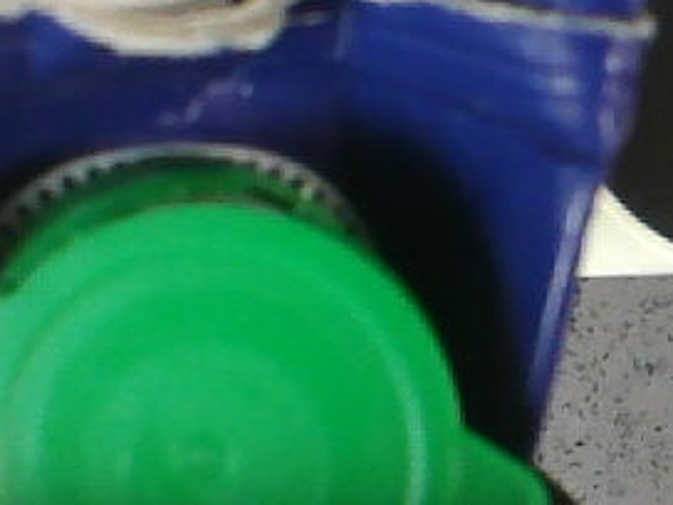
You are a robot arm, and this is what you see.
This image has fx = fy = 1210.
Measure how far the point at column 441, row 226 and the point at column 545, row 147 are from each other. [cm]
It's about 1 cm.

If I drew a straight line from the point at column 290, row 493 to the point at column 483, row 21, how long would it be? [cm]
I'd say 3 cm.

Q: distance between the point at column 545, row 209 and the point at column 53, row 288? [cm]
They're about 3 cm apart.

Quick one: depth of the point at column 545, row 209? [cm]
That's 8 cm.

